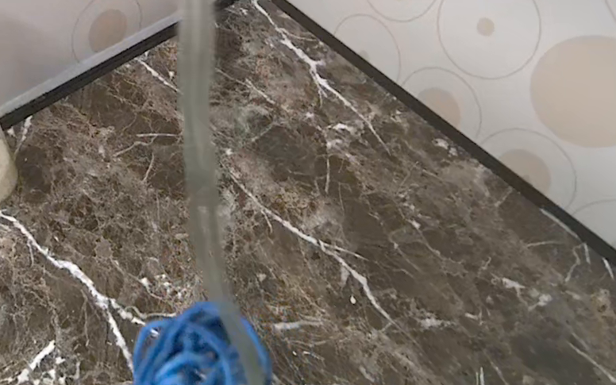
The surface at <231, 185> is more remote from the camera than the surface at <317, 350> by 74 millimeters.
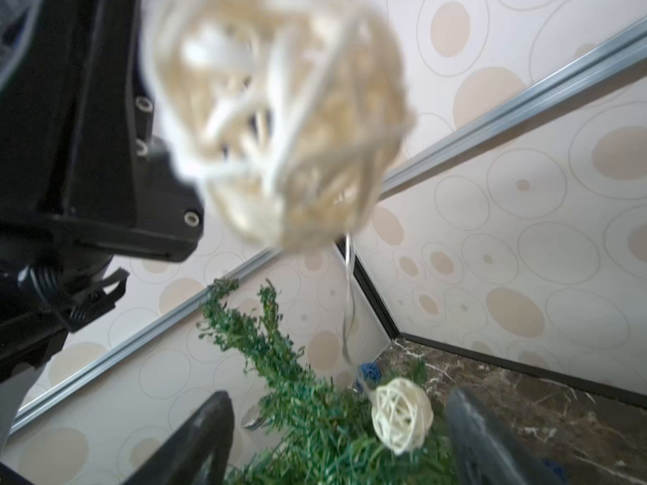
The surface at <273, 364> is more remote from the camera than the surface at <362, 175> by 141 millimeters.
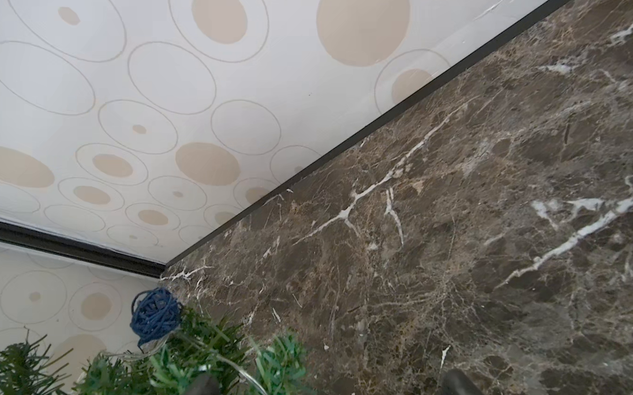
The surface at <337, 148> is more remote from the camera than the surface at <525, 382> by 280 millimeters.
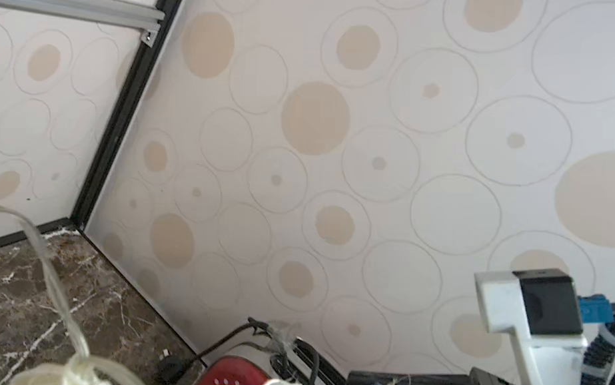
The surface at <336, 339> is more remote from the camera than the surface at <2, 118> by 195 millimeters.
